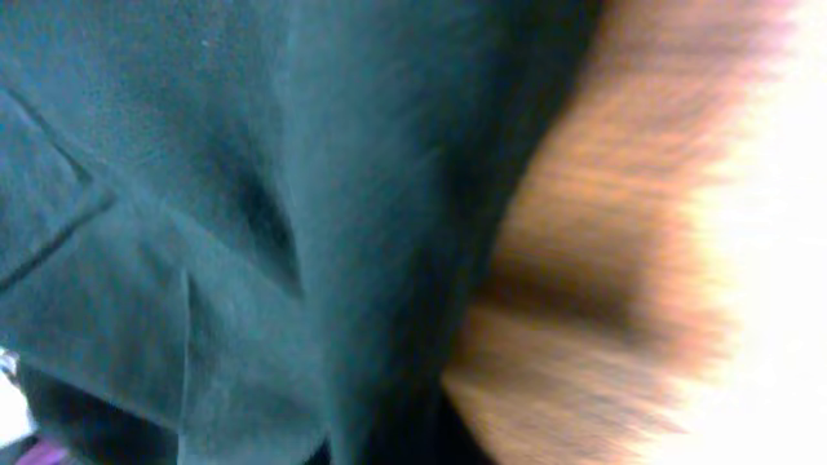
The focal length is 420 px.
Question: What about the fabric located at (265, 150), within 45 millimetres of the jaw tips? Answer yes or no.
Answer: No

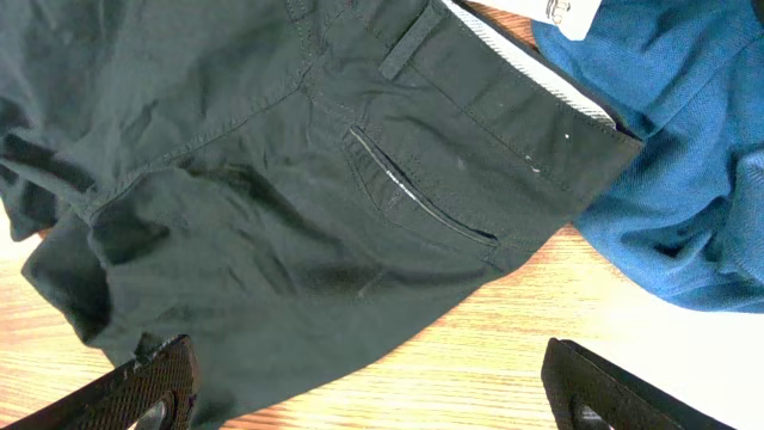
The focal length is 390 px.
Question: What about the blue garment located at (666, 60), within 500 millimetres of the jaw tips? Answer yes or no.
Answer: Yes

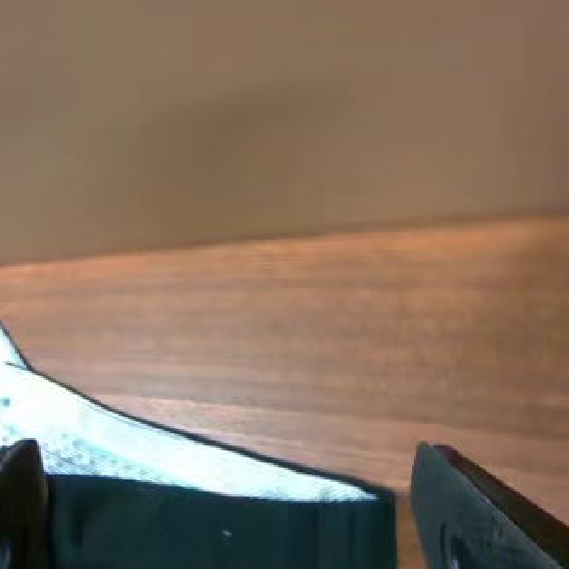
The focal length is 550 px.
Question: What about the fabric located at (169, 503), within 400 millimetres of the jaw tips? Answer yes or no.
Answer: Yes

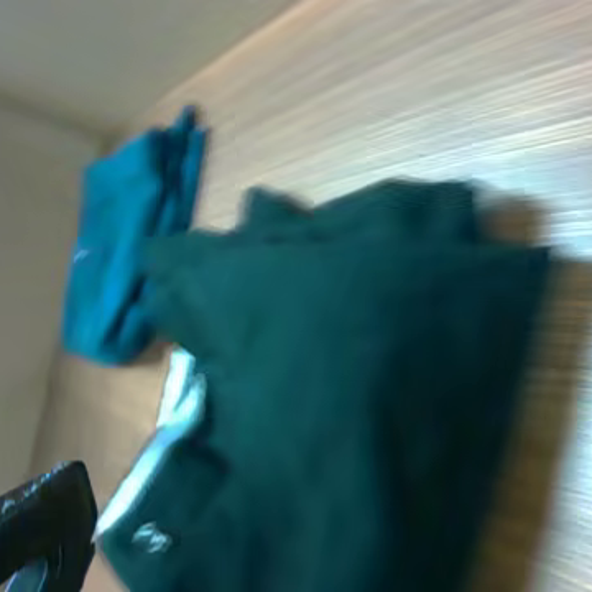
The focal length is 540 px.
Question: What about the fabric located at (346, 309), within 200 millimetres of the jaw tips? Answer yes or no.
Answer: Yes

